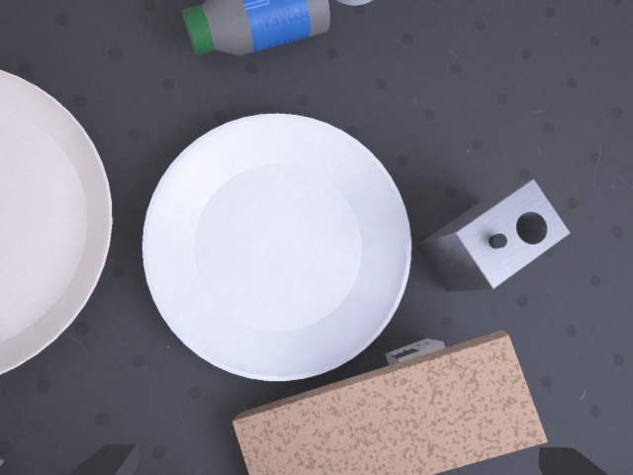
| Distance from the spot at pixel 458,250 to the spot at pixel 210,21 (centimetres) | 22.1 |
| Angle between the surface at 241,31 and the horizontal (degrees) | 47 |
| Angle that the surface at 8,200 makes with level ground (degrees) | 0 |
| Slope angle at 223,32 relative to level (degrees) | 50 |
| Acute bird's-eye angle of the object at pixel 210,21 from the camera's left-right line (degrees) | 20 |
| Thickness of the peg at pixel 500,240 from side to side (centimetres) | 0.9 |
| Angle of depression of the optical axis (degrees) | 80 |
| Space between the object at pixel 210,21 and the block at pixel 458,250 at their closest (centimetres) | 16.5 |
